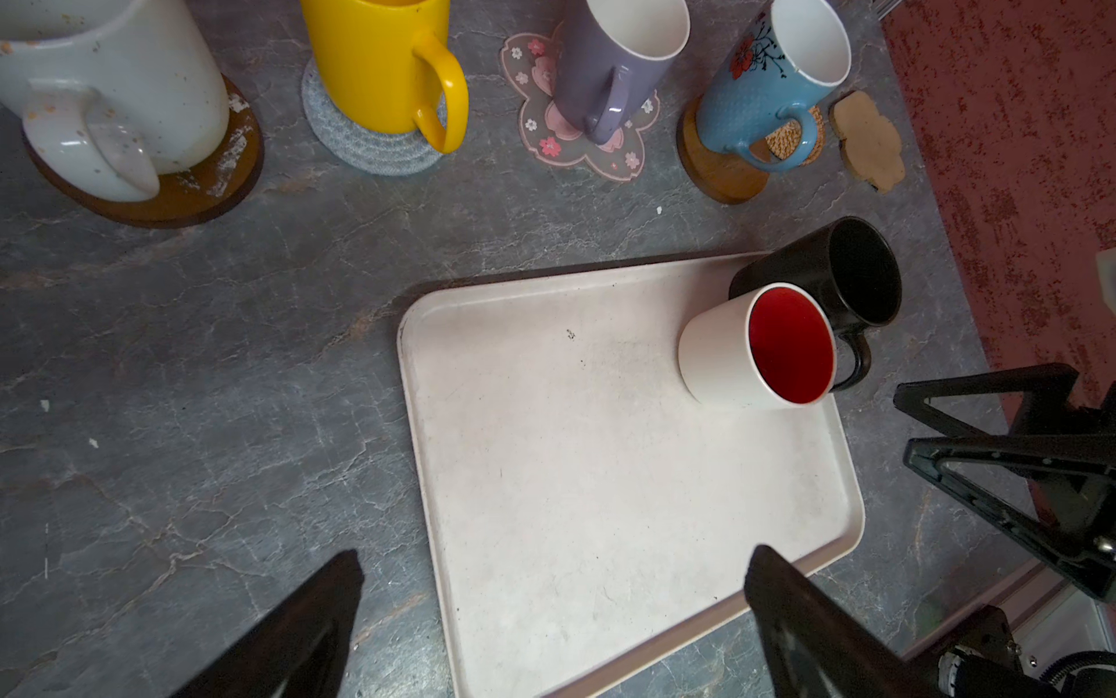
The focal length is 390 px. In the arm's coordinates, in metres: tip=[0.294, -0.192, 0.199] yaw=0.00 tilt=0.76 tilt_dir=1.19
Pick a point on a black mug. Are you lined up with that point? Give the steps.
Black mug: at (819, 260)
Where the gripper would land, going straight down: (461, 488)
Error right in the picture: about 0.241 m
Error up in the picture: about 0.150 m
Picture right, in the arm's axes = (cos(yaw), sin(yaw)) = (cos(0.00), sin(0.00)) = (1.000, 0.000)
Picture up, in the arm's axes = (-sin(yaw), cos(yaw)) = (0.000, 1.000)
Move = error right * picture right + error up * picture up = 0.241 * (1.000, 0.000) + 0.150 * (0.000, 1.000) = (0.241, 0.150) m
Goal = tip + move = (0.294, -0.192) + (0.241, 0.150) = (0.535, -0.042) m
Length of the move = sqrt(0.241^2 + 0.150^2) = 0.284 m
Lined up (within 0.02 m)? 0.284 >= 0.02, so no
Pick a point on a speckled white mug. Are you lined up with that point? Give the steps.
Speckled white mug: at (110, 76)
Where the gripper would land, going straight down: (461, 488)
Error right in the picture: about -0.165 m
Error up in the picture: about 0.170 m
Picture right, in the arm's axes = (cos(yaw), sin(yaw)) = (cos(0.00), sin(0.00)) = (1.000, 0.000)
Picture up, in the arm's axes = (-sin(yaw), cos(yaw)) = (0.000, 1.000)
Move = error right * picture right + error up * picture up = -0.165 * (1.000, 0.000) + 0.170 * (0.000, 1.000) = (-0.165, 0.170) m
Goal = tip + move = (0.294, -0.192) + (-0.165, 0.170) = (0.129, -0.022) m
Length of the move = sqrt((-0.165)^2 + 0.170^2) = 0.237 m
Lined up (within 0.02 m)? 0.237 >= 0.02, so no
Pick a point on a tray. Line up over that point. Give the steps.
Tray: at (606, 495)
Where the gripper would land, going straight down: (461, 488)
Error right in the picture: about 0.108 m
Error up in the picture: about -0.009 m
Picture right, in the arm's axes = (cos(yaw), sin(yaw)) = (cos(0.00), sin(0.00)) = (1.000, 0.000)
Picture up, in the arm's axes = (-sin(yaw), cos(yaw)) = (0.000, 1.000)
Move = error right * picture right + error up * picture up = 0.108 * (1.000, 0.000) + (-0.009) * (0.000, 1.000) = (0.108, -0.009) m
Goal = tip + move = (0.294, -0.192) + (0.108, -0.009) = (0.402, -0.201) m
Length of the move = sqrt(0.108^2 + (-0.009)^2) = 0.108 m
Lined up before moving (within 0.02 m)? 0.108 >= 0.02, so no
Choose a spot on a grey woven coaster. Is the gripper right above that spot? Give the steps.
Grey woven coaster: at (385, 153)
Where the gripper would land, going straight down: (461, 488)
Error right in the picture: about -0.066 m
Error up in the picture: about 0.219 m
Picture right, in the arm's axes = (cos(yaw), sin(yaw)) = (cos(0.00), sin(0.00)) = (1.000, 0.000)
Picture up, in the arm's axes = (-sin(yaw), cos(yaw)) = (0.000, 1.000)
Move = error right * picture right + error up * picture up = -0.066 * (1.000, 0.000) + 0.219 * (0.000, 1.000) = (-0.066, 0.219) m
Goal = tip + move = (0.294, -0.192) + (-0.066, 0.219) = (0.228, 0.027) m
Length of the move = sqrt((-0.066)^2 + 0.219^2) = 0.229 m
Lined up (within 0.02 m)? 0.229 >= 0.02, so no
